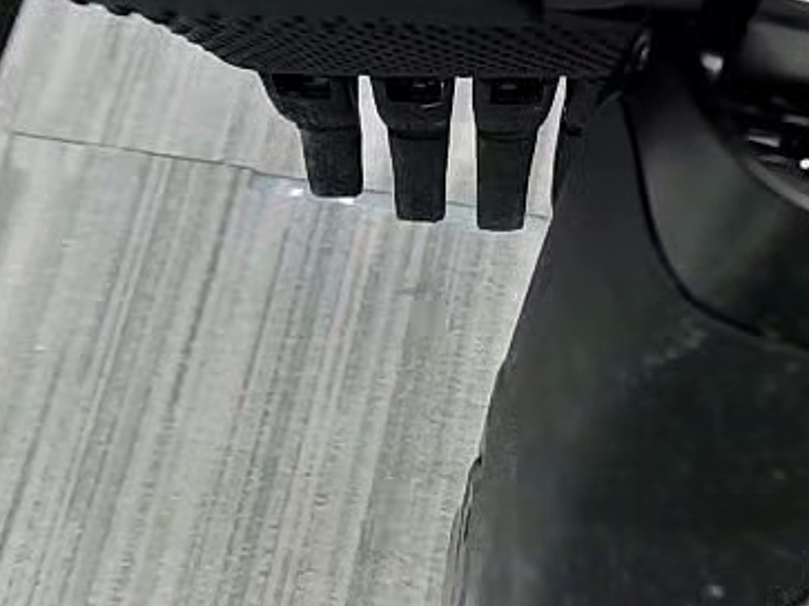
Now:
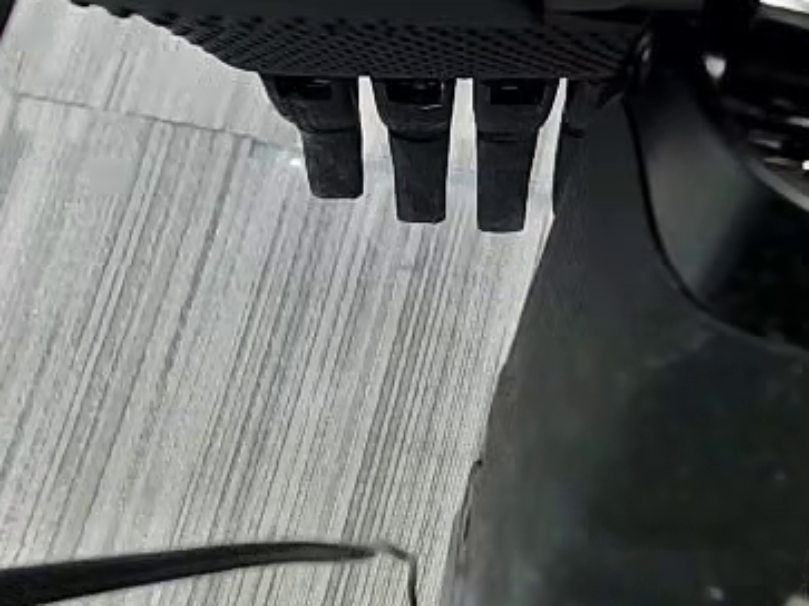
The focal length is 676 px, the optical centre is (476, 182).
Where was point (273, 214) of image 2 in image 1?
[274, 244]
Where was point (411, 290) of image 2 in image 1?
[414, 314]
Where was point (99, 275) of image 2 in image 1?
[102, 309]
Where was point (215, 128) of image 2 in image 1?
[214, 160]
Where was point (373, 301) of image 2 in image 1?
[377, 327]
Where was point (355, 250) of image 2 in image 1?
[357, 277]
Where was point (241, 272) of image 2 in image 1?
[245, 302]
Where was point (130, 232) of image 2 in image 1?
[131, 265]
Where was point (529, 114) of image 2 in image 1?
on the gripper
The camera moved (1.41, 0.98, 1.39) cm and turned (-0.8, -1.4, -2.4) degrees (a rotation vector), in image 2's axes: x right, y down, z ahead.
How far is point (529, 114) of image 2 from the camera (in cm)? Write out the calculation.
Same point in image 1: it moves with the camera, so can't triangulate
Depth ≈ 12.4 cm
